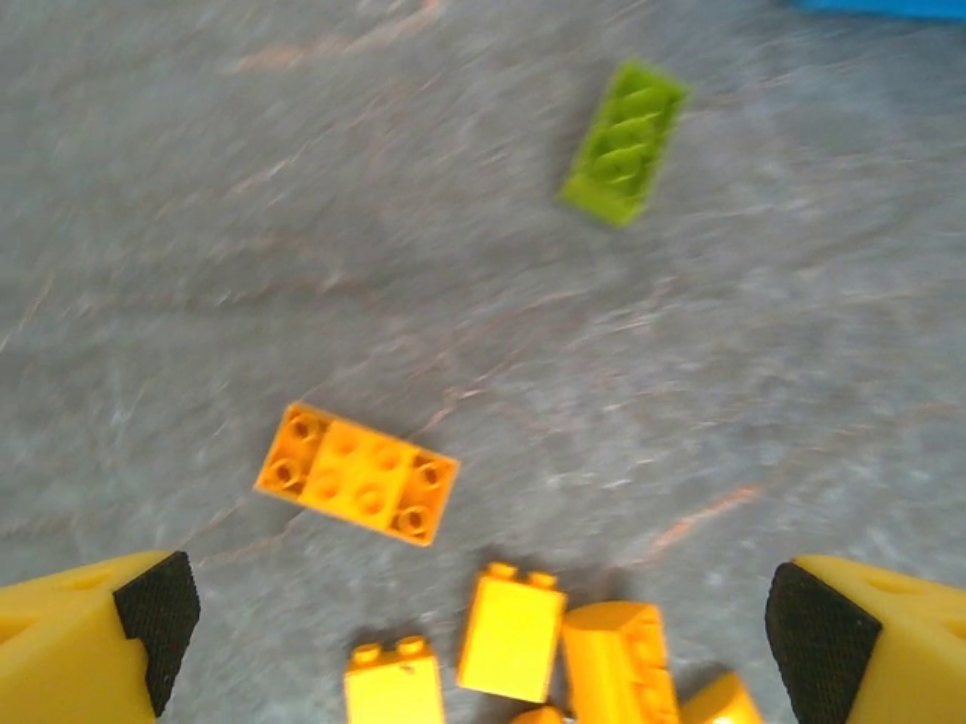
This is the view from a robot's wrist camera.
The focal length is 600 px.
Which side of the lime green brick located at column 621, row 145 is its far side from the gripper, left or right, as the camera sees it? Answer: right
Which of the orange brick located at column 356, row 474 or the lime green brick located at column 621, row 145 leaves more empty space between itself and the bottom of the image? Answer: the lime green brick
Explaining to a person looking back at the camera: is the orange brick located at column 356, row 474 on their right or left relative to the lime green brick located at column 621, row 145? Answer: right
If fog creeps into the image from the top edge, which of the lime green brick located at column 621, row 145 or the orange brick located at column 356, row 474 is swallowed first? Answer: the lime green brick
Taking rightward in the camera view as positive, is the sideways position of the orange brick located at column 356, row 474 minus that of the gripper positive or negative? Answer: negative
